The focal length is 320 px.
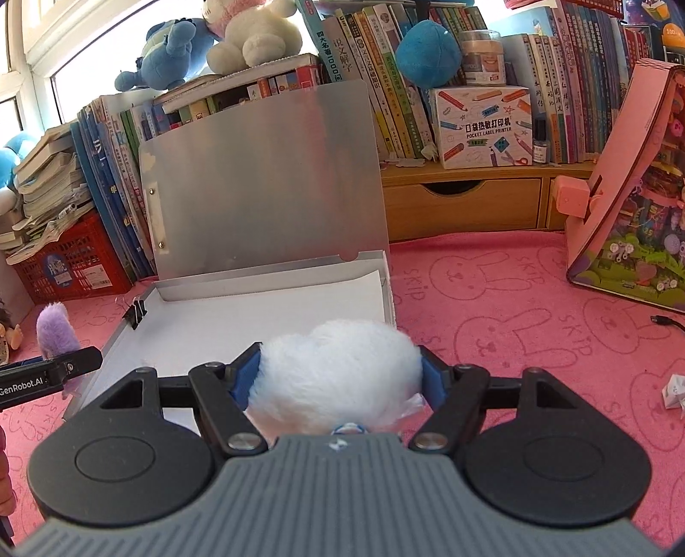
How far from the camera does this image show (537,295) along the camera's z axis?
0.27 m

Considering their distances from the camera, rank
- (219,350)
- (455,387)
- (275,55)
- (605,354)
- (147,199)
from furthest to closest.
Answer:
(147,199) → (275,55) → (219,350) → (605,354) → (455,387)

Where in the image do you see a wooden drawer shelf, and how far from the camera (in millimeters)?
[463,206], 353 millimeters

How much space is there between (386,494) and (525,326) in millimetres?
258

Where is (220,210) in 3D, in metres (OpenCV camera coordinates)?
(-0.146, -0.078, 0.370)

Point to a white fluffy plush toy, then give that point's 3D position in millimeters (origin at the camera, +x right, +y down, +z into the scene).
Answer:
[338,369], at (0, 32, 105)

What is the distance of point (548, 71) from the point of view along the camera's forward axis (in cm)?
25.9

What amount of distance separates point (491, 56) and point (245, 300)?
0.40 meters

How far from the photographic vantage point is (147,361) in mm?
283

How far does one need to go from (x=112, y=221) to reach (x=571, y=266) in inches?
23.22

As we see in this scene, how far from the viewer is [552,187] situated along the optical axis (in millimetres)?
320

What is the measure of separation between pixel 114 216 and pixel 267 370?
0.43 metres

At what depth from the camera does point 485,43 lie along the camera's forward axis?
0.26 meters

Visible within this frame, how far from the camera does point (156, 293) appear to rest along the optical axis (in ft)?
1.20

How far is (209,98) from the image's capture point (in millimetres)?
333

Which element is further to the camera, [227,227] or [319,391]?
[227,227]

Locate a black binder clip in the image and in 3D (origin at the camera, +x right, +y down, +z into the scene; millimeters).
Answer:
(136, 313), at (-244, 48, 326)

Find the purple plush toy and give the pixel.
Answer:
(56,328)

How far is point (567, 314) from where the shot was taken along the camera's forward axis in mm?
243

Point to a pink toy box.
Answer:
[634,206]

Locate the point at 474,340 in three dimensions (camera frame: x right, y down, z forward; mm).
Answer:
(114, 57, 248)

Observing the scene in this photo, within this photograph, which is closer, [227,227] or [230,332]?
[230,332]
